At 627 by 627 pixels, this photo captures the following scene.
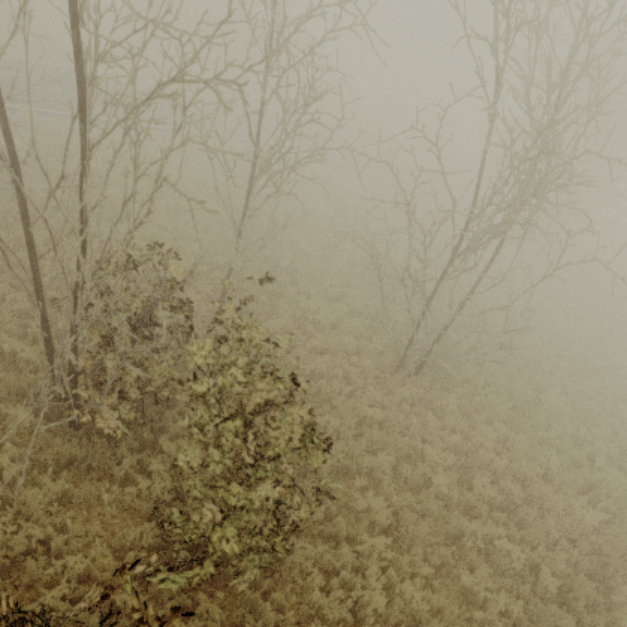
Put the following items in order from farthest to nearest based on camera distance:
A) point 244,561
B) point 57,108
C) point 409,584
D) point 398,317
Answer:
1. point 57,108
2. point 398,317
3. point 409,584
4. point 244,561

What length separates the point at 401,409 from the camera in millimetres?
11269

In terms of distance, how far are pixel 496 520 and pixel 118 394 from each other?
7485mm

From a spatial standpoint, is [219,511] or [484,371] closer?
[219,511]

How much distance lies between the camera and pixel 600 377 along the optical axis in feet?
51.6

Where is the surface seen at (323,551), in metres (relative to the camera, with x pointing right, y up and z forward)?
(0.20, -3.85, 7.60)

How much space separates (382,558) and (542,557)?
347 centimetres

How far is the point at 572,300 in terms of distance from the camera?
2206 cm

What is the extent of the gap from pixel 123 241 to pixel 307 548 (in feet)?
17.0

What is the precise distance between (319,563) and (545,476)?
6676 millimetres

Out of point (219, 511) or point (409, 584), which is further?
point (409, 584)

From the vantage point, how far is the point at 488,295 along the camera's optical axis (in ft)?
60.7

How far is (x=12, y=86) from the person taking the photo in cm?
1112

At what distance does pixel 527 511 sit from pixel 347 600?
14.7ft

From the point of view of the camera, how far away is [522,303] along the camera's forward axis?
61.6 ft

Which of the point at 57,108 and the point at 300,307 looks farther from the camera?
the point at 57,108

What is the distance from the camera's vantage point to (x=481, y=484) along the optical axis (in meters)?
9.36

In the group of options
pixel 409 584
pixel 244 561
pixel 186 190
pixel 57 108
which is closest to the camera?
pixel 244 561

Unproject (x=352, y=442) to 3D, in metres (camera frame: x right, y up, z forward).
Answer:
(0.81, -2.55, 9.32)

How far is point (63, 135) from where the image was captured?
60.5 ft

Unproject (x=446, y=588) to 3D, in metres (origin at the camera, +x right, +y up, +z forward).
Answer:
(2.31, -4.74, 7.83)

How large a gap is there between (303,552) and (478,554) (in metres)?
3.69
